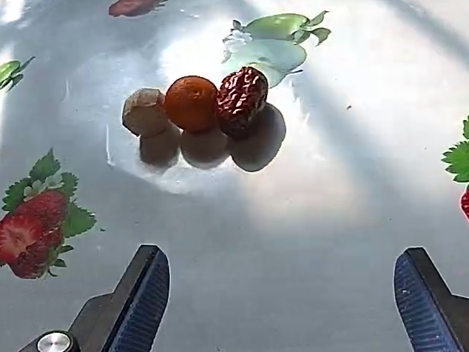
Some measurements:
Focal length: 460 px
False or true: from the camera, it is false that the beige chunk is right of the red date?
True.
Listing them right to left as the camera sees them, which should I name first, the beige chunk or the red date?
The red date.
